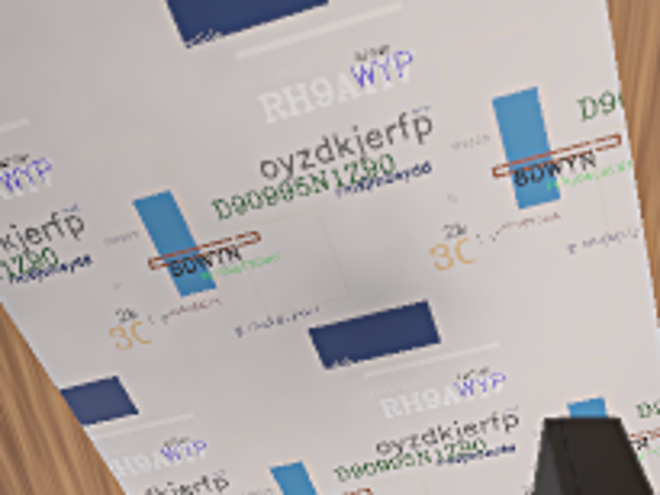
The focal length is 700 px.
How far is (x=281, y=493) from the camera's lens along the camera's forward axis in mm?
160

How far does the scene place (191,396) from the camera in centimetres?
15.0

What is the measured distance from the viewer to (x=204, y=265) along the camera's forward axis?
0.444 feet

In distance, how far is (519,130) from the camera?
0.379 feet

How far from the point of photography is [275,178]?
0.126m

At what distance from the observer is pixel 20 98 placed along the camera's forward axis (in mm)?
125

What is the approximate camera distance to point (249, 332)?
0.141 meters

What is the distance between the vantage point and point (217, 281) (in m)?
0.137
